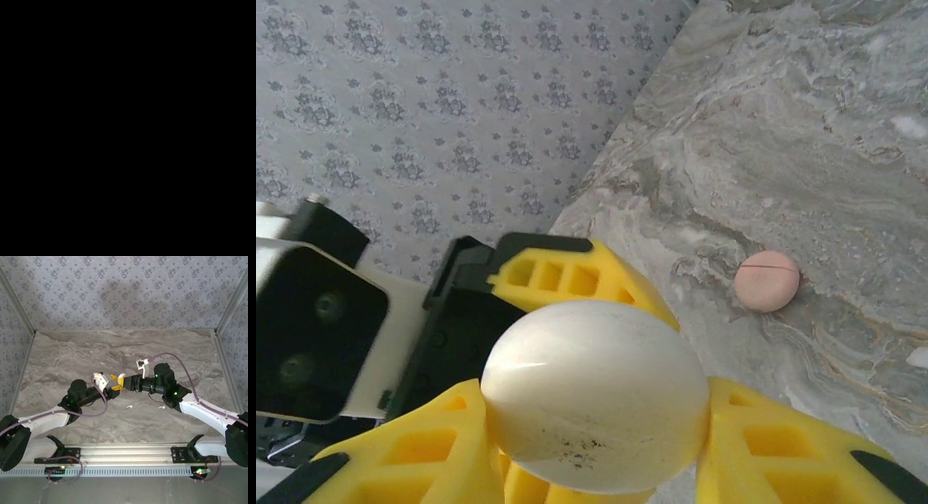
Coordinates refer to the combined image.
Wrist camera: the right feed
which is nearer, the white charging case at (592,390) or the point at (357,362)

the white charging case at (592,390)

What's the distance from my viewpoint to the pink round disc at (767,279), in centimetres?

31.0 cm

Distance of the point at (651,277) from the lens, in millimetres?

438 mm

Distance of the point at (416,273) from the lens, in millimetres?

655 mm

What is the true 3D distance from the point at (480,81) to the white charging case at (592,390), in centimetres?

63.6 cm

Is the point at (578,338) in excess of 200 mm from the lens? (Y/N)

N

